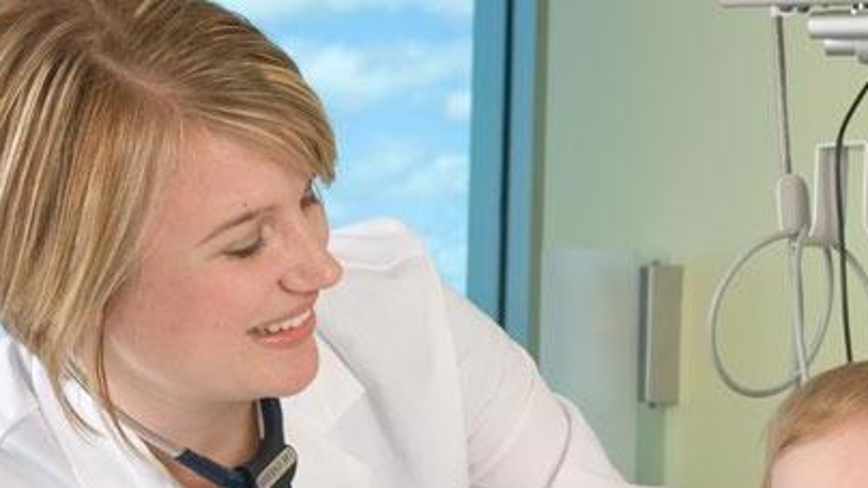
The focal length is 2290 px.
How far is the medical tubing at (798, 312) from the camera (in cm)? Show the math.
Edges: (771, 231), (770, 398)
True span ~ 20.1 cm
Apparent span = sqrt((771 - 770)**2 + (398 - 231)**2) = 167 px
Depth = focal length * true span / apparent span = 2290 * 20.1 / 167 = 275.6 cm
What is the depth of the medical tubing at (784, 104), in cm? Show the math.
Edges: (778, 14), (787, 174)
True span ~ 14.0 cm
Apparent span = sqrt((787 - 778)**2 + (174 - 14)**2) = 160 px
Depth = focal length * true span / apparent span = 2290 * 14.0 / 160 = 200.4 cm
